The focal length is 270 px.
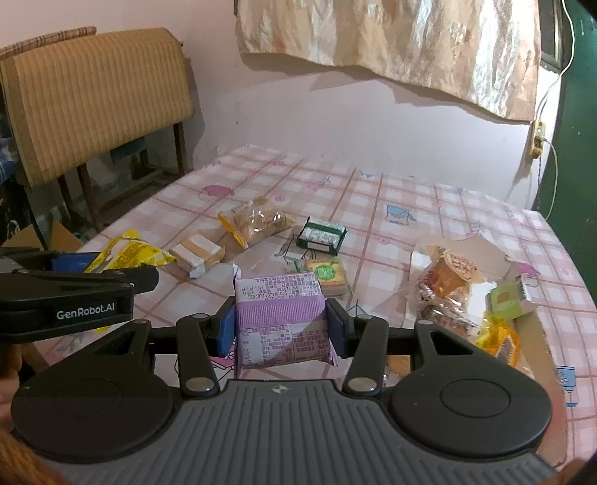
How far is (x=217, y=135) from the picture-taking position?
122.4cm

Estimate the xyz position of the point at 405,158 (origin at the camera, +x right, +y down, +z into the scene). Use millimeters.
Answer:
(488, -304, 999)

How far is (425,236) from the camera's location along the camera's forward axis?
399 mm

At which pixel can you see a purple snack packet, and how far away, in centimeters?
[280,317], 11.7 centimeters

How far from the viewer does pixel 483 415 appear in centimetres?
3.5

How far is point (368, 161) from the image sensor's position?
41.85 inches

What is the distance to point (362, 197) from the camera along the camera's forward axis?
498 mm

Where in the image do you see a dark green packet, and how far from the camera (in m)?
(321, 235), 0.355 m

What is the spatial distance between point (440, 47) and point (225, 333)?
1.08 meters

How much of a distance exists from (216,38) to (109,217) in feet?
3.12

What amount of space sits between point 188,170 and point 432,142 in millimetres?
1125

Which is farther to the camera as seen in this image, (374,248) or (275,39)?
(275,39)

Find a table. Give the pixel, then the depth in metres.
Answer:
(410, 209), 0.468 metres

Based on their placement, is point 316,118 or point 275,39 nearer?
point 275,39

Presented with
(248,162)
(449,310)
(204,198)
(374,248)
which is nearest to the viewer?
(449,310)

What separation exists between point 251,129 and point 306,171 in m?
0.69

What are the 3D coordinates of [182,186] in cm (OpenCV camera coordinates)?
(-19.6, -9.2, 50.1)

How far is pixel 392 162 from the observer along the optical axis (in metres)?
1.03

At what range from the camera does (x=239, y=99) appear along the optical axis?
1.09m

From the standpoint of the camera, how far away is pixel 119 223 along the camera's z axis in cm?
38.8

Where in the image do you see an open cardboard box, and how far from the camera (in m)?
[493, 256], 0.303 m
